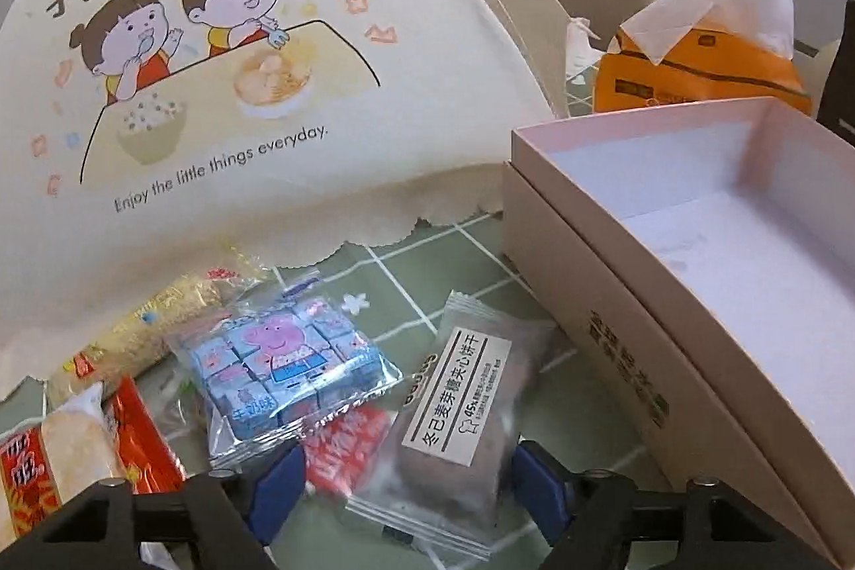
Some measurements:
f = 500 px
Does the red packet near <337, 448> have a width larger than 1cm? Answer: yep
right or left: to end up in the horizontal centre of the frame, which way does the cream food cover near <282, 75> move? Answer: right
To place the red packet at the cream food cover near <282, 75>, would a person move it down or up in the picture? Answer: up
